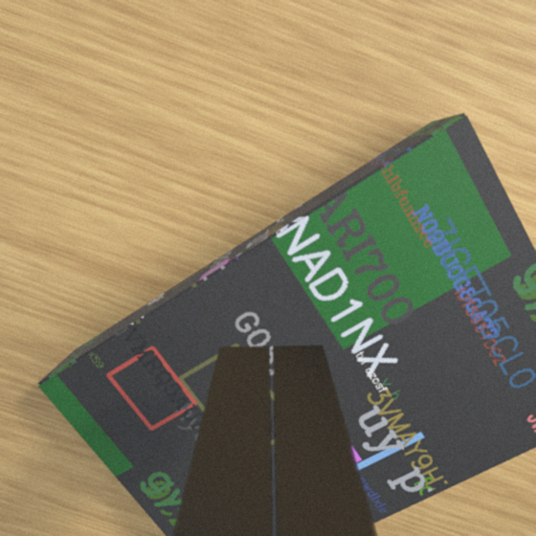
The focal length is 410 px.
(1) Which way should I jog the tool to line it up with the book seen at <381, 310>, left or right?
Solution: Right.
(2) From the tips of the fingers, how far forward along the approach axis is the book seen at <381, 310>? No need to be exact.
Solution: 4 centimeters.
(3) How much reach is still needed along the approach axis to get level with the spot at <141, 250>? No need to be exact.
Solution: 8 centimeters.
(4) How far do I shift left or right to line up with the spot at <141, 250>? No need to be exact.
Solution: Left by 6 centimeters.
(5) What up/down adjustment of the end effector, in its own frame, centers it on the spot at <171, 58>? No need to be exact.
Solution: Up by 9 centimeters.
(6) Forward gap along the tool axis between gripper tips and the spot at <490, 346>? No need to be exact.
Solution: 4 centimeters.
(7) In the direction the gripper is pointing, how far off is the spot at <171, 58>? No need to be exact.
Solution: 8 centimeters.
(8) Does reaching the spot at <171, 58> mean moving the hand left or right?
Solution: Left.
